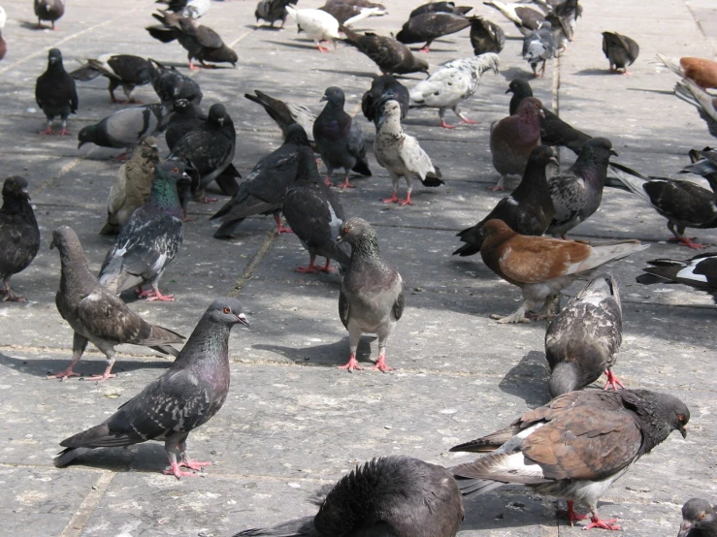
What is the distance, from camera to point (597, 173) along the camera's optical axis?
27.9 ft

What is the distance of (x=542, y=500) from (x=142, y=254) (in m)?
3.35

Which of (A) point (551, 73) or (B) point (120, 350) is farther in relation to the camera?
(A) point (551, 73)

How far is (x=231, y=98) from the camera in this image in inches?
491

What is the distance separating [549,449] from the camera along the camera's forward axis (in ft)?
14.4

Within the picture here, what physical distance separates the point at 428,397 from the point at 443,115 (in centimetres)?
686

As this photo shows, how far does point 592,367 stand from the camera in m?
5.54

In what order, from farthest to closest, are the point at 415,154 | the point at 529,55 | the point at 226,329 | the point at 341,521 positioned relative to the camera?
the point at 529,55 → the point at 415,154 → the point at 226,329 → the point at 341,521

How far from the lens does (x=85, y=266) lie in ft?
19.6

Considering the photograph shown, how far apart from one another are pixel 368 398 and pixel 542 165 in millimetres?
3031

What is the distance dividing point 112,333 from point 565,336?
2.46 m

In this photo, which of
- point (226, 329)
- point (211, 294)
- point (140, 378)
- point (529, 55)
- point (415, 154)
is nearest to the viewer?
point (226, 329)

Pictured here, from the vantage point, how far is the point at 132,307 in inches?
273

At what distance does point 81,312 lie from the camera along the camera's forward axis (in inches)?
225

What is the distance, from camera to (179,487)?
15.4 feet

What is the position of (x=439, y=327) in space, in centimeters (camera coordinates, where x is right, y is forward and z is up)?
(52, 675, -38)

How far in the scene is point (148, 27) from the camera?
46.4 ft

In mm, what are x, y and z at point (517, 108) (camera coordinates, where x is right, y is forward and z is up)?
(1559, 10266, 1573)

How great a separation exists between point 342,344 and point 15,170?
4488 millimetres

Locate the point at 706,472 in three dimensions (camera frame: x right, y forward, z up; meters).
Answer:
(1.64, 4.94, -0.96)

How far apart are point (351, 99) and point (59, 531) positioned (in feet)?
29.4

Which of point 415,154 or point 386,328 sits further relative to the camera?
point 415,154

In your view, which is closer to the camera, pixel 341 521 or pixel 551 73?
pixel 341 521
